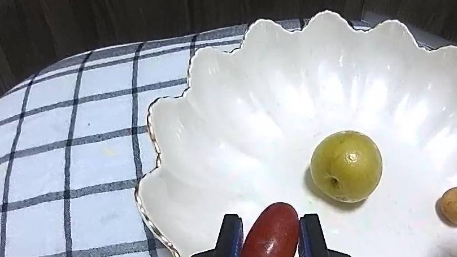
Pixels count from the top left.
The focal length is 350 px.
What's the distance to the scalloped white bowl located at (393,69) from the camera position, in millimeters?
about 293 mm
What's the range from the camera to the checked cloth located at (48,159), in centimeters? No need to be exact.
about 25 cm
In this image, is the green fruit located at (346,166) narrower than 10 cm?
yes
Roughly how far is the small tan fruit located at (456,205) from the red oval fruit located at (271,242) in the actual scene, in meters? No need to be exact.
about 0.17 m
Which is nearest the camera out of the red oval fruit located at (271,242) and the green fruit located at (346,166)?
the red oval fruit
